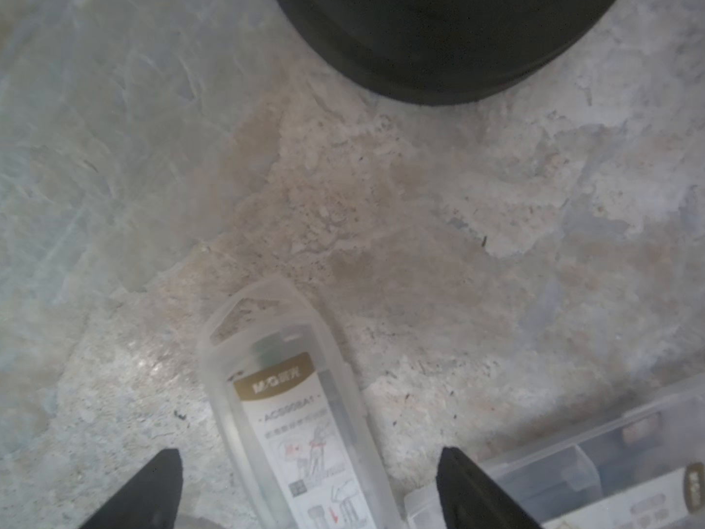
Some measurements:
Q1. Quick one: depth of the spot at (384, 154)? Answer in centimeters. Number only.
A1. 10.6

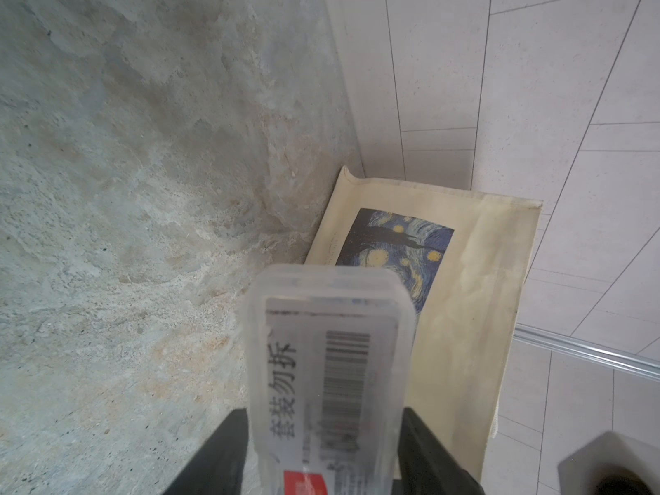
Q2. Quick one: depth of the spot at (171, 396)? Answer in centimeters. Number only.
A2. 26.1

